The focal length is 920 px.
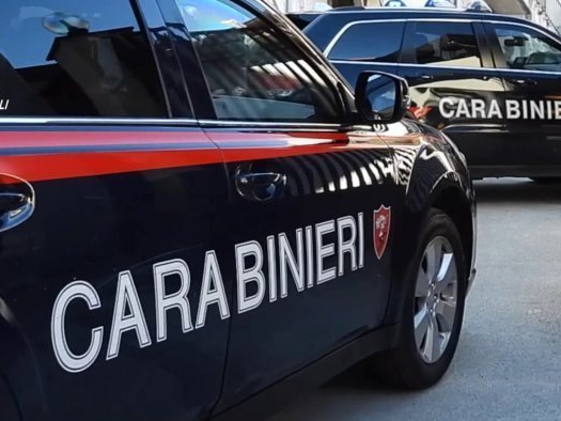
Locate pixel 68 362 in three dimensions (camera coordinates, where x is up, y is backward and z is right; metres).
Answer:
(-0.35, -2.11, -0.49)

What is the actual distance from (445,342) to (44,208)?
2.76m

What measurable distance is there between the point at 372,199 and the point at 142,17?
130 cm

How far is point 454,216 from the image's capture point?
15.0ft

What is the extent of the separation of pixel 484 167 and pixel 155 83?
23.8 ft

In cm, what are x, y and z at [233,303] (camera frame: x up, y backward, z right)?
(-27, -270, -14)

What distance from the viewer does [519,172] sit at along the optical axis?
9.59 meters

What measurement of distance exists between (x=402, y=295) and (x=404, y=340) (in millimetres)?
216

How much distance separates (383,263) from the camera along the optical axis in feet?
12.2

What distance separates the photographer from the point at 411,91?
9.27 meters

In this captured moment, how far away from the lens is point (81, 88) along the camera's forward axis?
245 centimetres

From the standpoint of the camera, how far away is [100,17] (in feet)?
8.49

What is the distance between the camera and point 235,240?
2700 millimetres

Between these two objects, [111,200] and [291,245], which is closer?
[111,200]

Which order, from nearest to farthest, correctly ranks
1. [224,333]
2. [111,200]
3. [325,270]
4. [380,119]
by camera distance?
1. [111,200]
2. [224,333]
3. [325,270]
4. [380,119]

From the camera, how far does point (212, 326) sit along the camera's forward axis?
2.61 metres

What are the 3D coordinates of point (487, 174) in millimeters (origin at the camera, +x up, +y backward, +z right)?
(365, -9513, 2115)

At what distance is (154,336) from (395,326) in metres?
1.71

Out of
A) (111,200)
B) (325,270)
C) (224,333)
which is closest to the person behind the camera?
(111,200)

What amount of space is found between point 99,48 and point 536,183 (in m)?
9.91

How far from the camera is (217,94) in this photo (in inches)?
115

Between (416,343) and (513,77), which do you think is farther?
(513,77)

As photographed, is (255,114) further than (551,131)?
No
